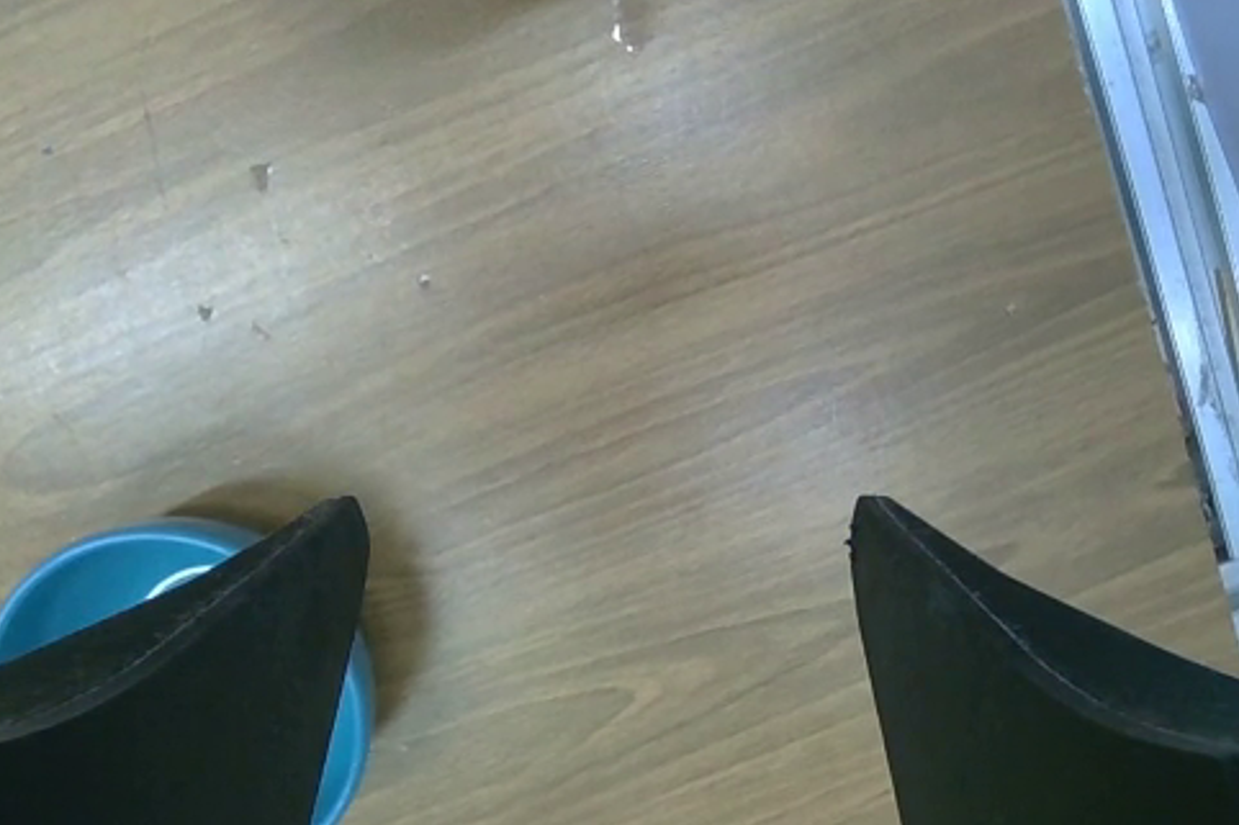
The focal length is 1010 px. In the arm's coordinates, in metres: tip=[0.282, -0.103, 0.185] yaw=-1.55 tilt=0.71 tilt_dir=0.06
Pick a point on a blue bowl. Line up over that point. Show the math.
Blue bowl: pixel (104, 574)
Where the gripper would land: (642, 363)
Gap right in the picture ≈ -0.166 m
Gap up in the picture ≈ -0.062 m
Picture right, in the arm's axes = (cos(yaw), sin(yaw)) = (cos(-1.55), sin(-1.55)) = (0.021, -1.000)
Picture up, in the arm's axes = (-sin(yaw), cos(yaw)) = (1.000, 0.021)
Move = gap right × picture right + gap up × picture up = -0.166 × (0.021, -1.000) + (-0.062) × (1.000, 0.021) = (-0.065, 0.165) m
Goal = tip + move = (0.282, -0.103) + (-0.065, 0.165) = (0.217, 0.062) m
Distance to move = √((-0.065)² + 0.165²) = 0.177 m
Already lined up (within 0.02 m)? 0.177 ≥ 0.02, so no
